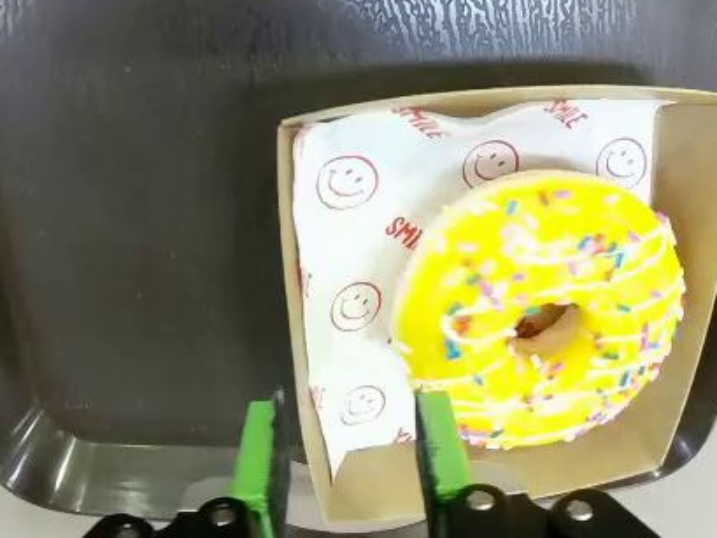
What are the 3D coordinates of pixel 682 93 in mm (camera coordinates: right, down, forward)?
(93, -49, 161)

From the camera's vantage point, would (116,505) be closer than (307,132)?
No

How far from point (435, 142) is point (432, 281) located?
0.127ft

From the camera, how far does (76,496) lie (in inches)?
8.82

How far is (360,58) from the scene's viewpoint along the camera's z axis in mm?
176

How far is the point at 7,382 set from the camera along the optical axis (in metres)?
0.211

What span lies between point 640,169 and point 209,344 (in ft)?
0.514

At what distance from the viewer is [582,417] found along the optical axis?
0.199m

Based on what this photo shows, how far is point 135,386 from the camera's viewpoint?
0.734ft

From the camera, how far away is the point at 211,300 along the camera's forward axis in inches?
8.22

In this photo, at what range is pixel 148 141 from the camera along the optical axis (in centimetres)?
18.2

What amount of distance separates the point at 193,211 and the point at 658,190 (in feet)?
0.492

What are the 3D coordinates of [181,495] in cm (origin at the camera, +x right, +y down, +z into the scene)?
(-6.8, 8.8, 23.0)

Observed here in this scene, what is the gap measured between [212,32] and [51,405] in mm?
156

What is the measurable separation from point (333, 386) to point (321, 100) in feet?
0.295

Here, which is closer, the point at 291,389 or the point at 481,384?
the point at 481,384

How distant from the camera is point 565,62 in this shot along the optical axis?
18.0cm

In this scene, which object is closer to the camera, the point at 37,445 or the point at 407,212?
the point at 407,212

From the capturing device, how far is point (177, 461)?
236 millimetres

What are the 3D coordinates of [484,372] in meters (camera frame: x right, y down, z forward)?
(0.038, 0.031, 0.187)

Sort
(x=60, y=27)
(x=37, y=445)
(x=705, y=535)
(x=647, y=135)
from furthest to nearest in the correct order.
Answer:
(x=705, y=535) > (x=37, y=445) > (x=647, y=135) > (x=60, y=27)

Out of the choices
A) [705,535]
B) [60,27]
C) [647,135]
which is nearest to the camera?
[60,27]

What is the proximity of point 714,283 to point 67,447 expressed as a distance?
0.809 feet
